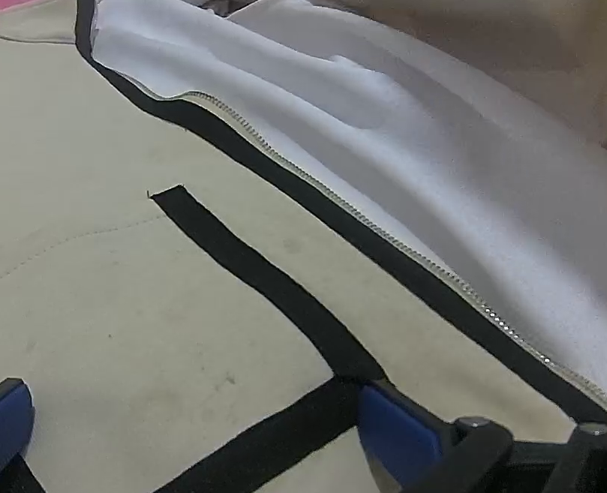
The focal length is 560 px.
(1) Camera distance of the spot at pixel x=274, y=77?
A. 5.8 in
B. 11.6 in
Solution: B.
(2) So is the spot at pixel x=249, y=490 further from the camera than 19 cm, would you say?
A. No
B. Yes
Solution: A.
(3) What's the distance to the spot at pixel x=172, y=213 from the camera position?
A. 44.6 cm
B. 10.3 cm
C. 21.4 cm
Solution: C.
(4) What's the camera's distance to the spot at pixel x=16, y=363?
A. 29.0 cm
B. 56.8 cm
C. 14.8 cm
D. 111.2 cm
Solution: C.
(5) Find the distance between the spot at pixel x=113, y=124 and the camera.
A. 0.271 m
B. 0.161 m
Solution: A.
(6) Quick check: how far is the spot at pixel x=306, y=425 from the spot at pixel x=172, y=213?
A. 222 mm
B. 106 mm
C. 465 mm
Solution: B.
